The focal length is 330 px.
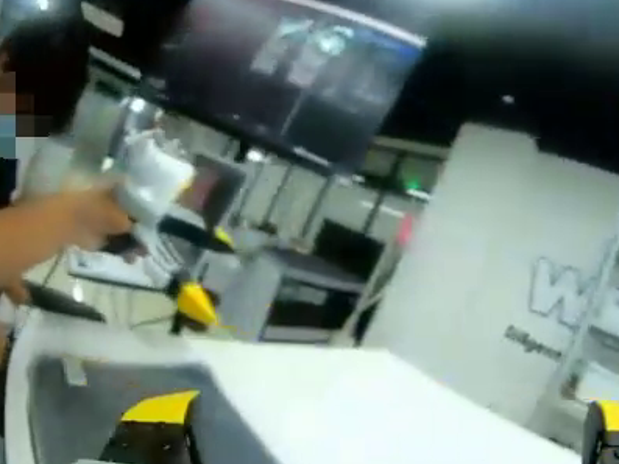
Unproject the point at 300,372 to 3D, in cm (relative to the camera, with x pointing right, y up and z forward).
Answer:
(-3.2, -32.5, 72.3)

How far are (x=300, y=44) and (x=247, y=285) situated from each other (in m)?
2.005

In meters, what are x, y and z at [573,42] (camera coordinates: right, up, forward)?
(1.518, 1.245, 1.306)

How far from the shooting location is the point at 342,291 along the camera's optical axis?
8.978ft

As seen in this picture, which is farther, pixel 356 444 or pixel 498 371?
pixel 498 371

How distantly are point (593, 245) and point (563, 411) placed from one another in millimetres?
1343

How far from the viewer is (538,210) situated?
2.257 metres

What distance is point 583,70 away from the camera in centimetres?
143.7

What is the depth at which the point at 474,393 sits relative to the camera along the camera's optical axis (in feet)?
7.109

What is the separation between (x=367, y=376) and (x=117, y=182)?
79.6cm

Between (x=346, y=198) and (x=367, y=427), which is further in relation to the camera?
(x=346, y=198)

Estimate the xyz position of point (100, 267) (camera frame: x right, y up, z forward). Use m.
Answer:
(-0.365, -0.051, 0.485)

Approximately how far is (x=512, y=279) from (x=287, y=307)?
1.789 meters

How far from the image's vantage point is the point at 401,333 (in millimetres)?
2634

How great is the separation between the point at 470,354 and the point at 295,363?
2126 millimetres

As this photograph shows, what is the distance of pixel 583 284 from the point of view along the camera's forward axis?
1853 mm

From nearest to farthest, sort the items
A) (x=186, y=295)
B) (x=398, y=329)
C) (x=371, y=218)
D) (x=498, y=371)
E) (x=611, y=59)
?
(x=186, y=295), (x=611, y=59), (x=498, y=371), (x=398, y=329), (x=371, y=218)

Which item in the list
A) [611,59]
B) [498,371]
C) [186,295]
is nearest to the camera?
[186,295]

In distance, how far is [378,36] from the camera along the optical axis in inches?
22.94

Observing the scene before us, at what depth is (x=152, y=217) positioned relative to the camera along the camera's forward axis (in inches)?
12.73

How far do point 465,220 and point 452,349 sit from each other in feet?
3.598

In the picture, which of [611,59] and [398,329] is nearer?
[611,59]

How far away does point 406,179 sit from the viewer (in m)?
3.777
